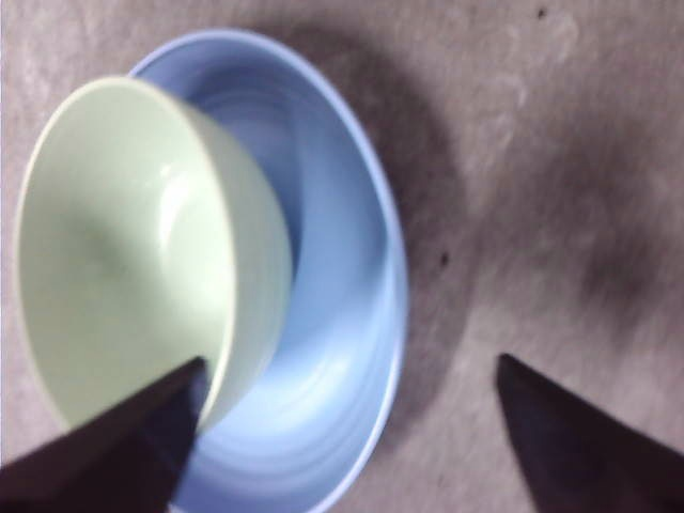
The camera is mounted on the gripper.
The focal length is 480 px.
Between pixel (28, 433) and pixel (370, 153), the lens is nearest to pixel (370, 153).
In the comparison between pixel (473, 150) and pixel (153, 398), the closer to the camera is pixel (153, 398).
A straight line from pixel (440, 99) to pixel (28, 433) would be 36.1 cm long.
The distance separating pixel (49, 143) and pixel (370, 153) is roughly 13.4 cm.
